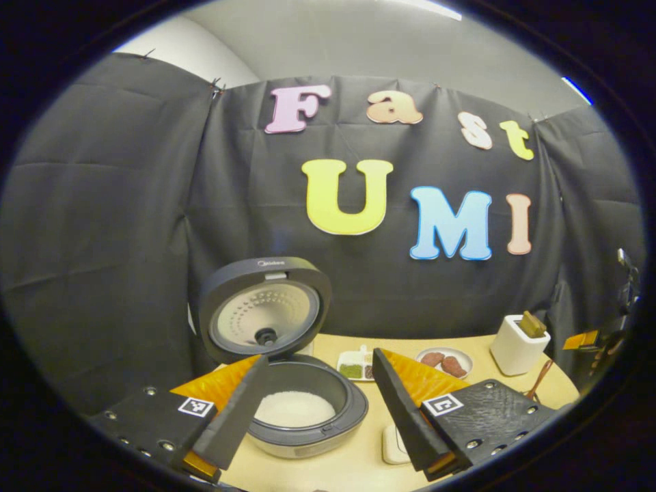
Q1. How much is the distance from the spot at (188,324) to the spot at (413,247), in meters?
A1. Around 1.093 m, point to point.

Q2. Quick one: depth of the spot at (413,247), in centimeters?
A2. Approximately 82.9 cm.

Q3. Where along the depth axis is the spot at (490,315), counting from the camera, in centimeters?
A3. 80.4 cm or so.

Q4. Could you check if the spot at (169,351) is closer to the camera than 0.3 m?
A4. no

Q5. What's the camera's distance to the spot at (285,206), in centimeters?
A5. I'd estimate 86.9 cm.

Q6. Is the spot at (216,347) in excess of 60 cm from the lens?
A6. no

